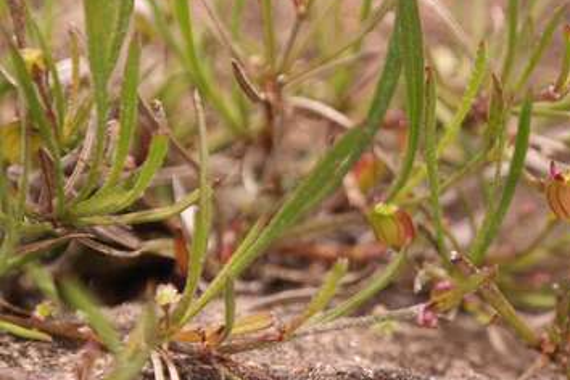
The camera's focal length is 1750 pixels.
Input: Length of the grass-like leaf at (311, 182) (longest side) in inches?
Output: roughly 1.0 in
